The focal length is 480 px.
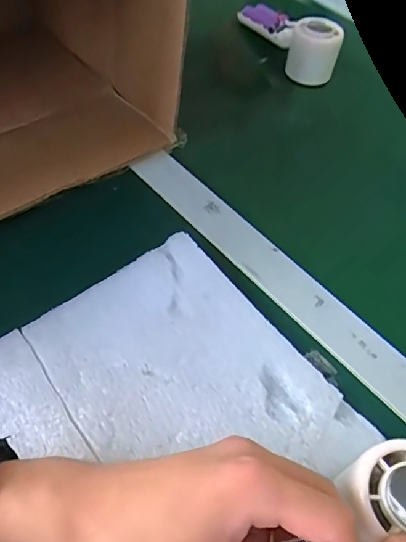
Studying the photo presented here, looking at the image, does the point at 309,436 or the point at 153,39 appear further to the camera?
the point at 153,39

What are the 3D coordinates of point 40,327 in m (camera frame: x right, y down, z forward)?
(-0.110, 0.038, 0.324)

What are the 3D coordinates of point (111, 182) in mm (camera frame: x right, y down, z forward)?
(-81, -78, 424)

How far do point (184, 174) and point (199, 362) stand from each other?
7.45 inches

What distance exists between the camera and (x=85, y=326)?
327 millimetres

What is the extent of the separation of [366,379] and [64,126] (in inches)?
14.71

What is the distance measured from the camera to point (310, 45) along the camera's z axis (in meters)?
0.543

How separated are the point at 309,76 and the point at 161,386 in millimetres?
431

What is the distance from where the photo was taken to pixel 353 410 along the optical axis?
0.315 metres

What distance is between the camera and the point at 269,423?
0.988 feet

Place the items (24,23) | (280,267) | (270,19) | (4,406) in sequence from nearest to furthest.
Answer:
(4,406)
(280,267)
(24,23)
(270,19)

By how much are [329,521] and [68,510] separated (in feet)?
0.349

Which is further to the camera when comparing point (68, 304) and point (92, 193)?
point (92, 193)

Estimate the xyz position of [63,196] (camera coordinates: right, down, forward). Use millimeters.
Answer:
(-117, -63, 402)

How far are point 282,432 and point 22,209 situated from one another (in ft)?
0.852

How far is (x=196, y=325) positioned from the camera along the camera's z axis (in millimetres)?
336

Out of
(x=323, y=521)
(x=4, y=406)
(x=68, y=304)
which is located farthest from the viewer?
(x=68, y=304)

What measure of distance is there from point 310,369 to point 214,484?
0.474 feet

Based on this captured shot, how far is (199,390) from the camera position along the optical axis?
12.16 inches

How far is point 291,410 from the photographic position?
1.010 feet

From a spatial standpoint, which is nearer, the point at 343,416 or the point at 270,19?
the point at 343,416

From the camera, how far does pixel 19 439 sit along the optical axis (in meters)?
0.279

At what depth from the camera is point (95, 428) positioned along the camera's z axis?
0.939 feet
